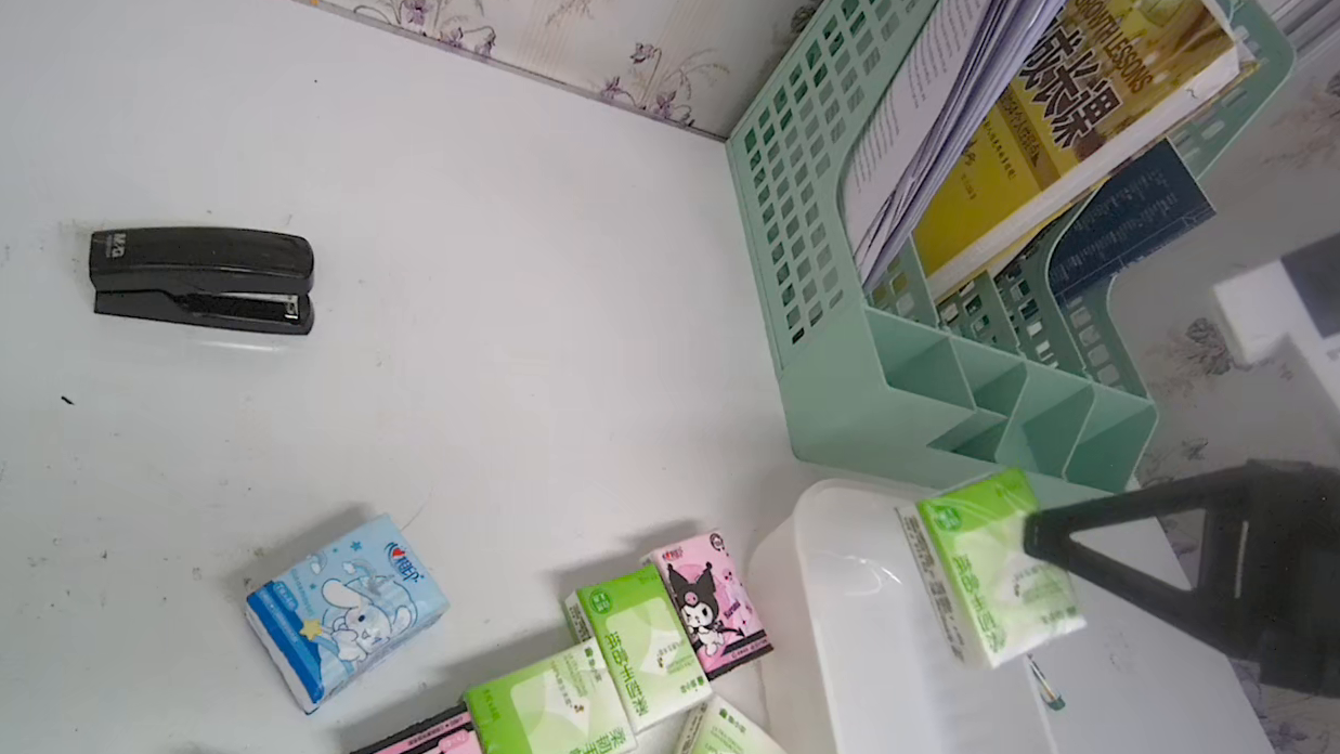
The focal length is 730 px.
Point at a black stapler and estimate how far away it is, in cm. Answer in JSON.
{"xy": [226, 278], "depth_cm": 36.4}
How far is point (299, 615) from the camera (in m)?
0.316
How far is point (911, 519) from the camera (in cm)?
32.4
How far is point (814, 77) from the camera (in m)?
0.586
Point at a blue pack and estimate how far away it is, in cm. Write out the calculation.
Location: (349, 603)
Edges: (273, 658), (415, 556)
Apparent size = √((415 - 273)² + (658 - 556)²) = 175 px
Physical size ≈ 7.5 cm
Depth = focal length × physical size / apparent size = 730 × 7.5 / 175 = 31.3 cm
